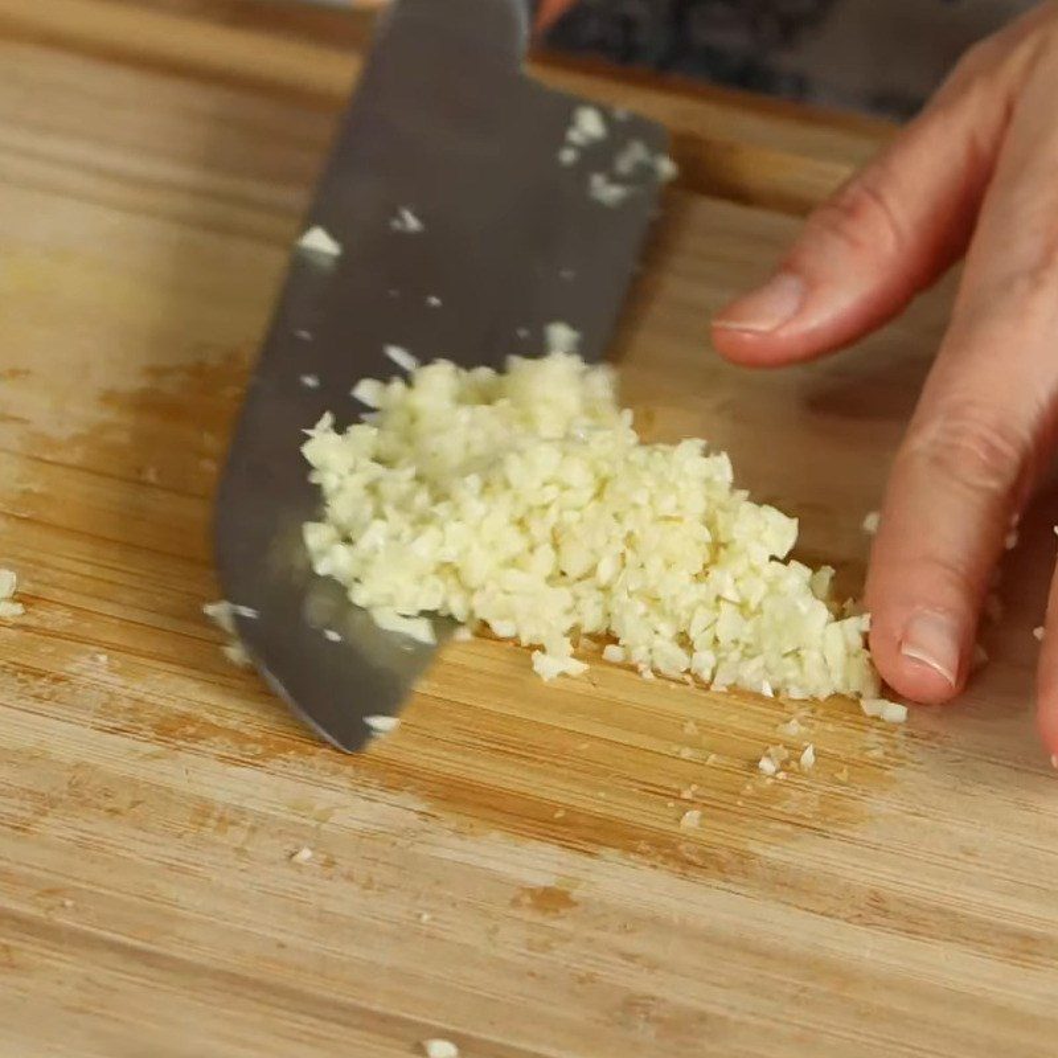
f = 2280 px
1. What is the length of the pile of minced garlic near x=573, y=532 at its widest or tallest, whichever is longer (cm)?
approximately 9 cm
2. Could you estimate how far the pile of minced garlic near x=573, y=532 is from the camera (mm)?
approximately 316 mm
